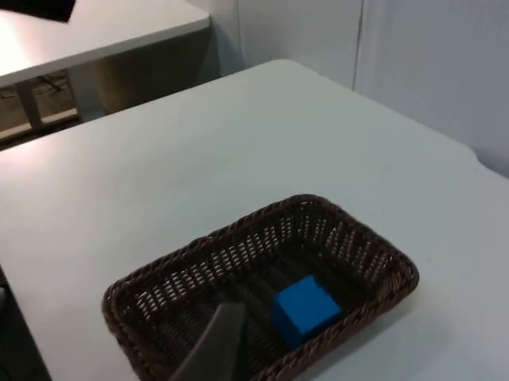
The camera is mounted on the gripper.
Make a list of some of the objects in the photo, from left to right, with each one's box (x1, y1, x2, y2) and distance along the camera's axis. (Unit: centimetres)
- brown wicker basket: [103, 195, 419, 381], 53.1 cm
- blue cube: [273, 275, 342, 349], 47.2 cm

